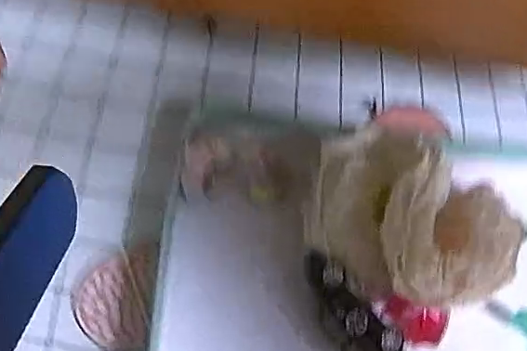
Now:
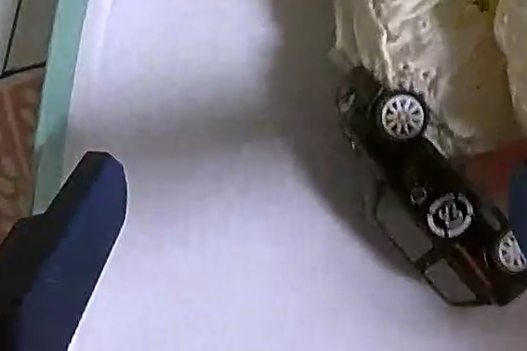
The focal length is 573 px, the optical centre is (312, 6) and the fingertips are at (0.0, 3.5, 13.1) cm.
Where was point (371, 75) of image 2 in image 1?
[319, 254]
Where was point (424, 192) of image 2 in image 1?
[342, 312]
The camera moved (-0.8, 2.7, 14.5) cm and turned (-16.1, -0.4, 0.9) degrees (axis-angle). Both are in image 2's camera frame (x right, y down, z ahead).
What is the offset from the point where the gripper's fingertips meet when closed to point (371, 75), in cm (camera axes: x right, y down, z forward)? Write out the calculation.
In image 1: (319, 254)
Lens distortion: significant, but it mostly cancels in the depth
Without the rotation = (319, 254) rotated by (16.1, 0.4, -0.9) degrees = (325, 79)
Parallax in x = 325 − 371 = -46 px
Pixels from centre = 325 − 312 = 13 px
Depth = (focal length × move right − pixels from centre × move ahead) ÷ parallax = (573 × (-0.8) − 13 × 14.5) ÷ (-46) = (-458.4 − 188.5) ÷ (-46) = -646.9 ÷ (-46) = 14.1 cm
Right of the camera = (x − centre x) × depth ÷ focal length = (371 − 312) × 14.1 ÷ 573 = 1.5 cm
Down from the camera = (y − centre y) × depth ÷ focal length = (75 − 6) × 14.1 ÷ 573 = 1.7 cm
From the fingertips = (right, down, depth) − fingertips = (1.5, 1.7, 14.1) − (0.0, 3.5, 13.1) = (1.5, -1.8, 1.0) cm
Between the fingers? maybe
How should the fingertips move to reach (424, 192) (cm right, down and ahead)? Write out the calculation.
In image 1: (342, 312)
Lens distortion: significant, but it mostly cancels in the depth
Without the rotation = (342, 312) rotated by (16.1, 0.4, -0.9) degrees = (346, 127)
Parallax in x = 346 − 424 = -78 px
Pixels from centre = 346 − 312 = 34 px
Depth = (focal length × move right − pixels from centre × move ahead) ÷ parallax = (573 × (-0.8) − 34 × 14.5) ÷ (-78) = (-458.4 − 493) ÷ (-78) = -951.4 ÷ (-78) = 12.2 cm
Right of the camera ≈ 2.5 cm
Down from the camera ≈ 4.2 cm
From the fingertips = (right, down, depth) − fingertips = (2.5, 4.2, 12.2) − (0.0, 3.5, 13.1) = (2.5, 0.7, -0.9) cm
Between the fingers? maybe
